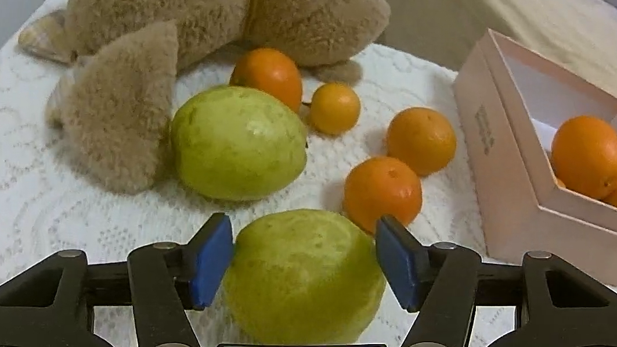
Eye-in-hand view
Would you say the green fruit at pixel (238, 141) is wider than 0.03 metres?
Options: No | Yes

Yes

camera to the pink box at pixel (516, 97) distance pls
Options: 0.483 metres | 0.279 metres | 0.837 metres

0.279 metres

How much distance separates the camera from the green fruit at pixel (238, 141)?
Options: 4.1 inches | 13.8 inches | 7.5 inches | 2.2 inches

7.5 inches

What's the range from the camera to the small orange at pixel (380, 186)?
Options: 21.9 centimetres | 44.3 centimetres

21.9 centimetres

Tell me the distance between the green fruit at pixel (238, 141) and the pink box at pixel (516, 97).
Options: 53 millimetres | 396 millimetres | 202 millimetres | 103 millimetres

202 millimetres

